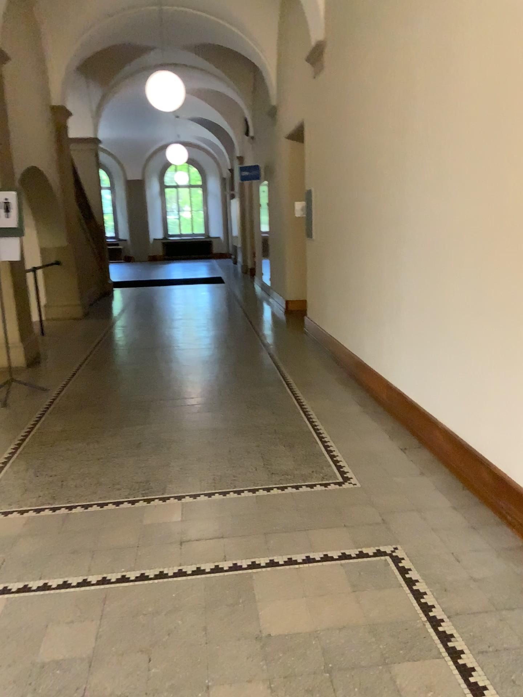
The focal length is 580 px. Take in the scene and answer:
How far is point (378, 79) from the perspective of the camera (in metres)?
4.44

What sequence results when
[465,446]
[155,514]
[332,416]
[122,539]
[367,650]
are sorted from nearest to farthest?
1. [367,650]
2. [122,539]
3. [155,514]
4. [465,446]
5. [332,416]

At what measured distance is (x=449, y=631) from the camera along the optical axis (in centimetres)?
209

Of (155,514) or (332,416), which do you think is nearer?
(155,514)

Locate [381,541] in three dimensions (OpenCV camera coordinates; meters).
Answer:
(0.56, 0.93, 2.68)

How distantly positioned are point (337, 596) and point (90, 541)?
1.21 m

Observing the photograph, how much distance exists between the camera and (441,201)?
11.3ft

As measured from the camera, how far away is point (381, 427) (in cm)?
417

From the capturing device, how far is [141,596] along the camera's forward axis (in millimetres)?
2357

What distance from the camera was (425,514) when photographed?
2.90 m

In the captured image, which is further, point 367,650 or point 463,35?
point 463,35

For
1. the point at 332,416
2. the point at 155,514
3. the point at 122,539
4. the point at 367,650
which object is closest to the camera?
the point at 367,650

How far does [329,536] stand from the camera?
275cm

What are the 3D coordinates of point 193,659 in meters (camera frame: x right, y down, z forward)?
(-0.23, 1.10, 2.00)

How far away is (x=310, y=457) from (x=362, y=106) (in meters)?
3.01

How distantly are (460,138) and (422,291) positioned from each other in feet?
3.32

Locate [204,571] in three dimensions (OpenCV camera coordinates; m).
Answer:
(-0.24, 0.99, 2.50)

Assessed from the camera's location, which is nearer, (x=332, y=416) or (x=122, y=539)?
(x=122, y=539)

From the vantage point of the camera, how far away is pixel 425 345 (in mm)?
3816

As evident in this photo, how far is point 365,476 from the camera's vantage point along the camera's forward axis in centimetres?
337

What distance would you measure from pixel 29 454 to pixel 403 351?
2.68 m

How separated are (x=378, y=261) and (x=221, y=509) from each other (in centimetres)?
251

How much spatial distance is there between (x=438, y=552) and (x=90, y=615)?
1489 millimetres
